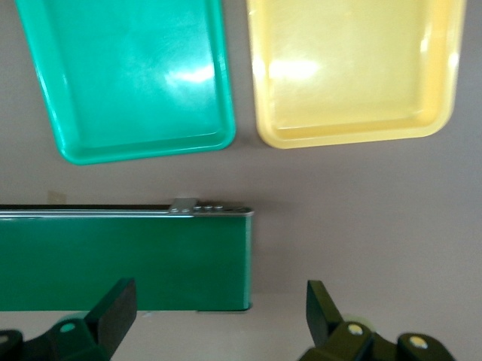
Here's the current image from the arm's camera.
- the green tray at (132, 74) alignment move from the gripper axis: left 14.0 centimetres, then up 18.0 centimetres
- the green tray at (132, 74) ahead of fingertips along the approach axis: 26.3 centimetres
